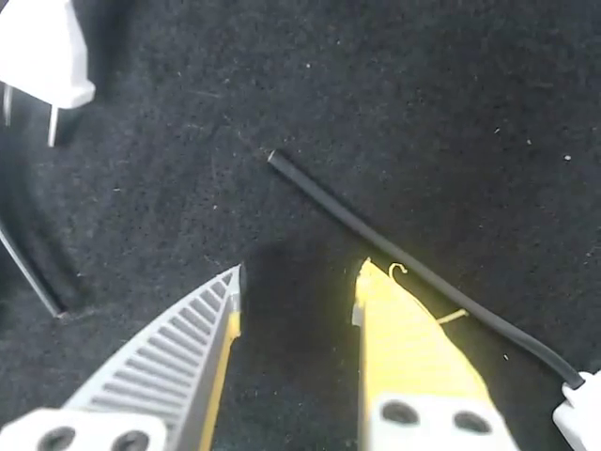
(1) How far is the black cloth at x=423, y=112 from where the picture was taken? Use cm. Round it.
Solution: Approx. 13 cm.
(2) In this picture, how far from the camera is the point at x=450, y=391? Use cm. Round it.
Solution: Approx. 8 cm.
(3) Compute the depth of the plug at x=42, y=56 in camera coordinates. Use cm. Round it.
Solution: Approx. 10 cm.
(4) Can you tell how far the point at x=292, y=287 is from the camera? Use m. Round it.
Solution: Approx. 0.14 m.
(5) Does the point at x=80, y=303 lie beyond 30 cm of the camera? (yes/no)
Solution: No.
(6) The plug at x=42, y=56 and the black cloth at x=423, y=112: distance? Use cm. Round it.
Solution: Approx. 10 cm.
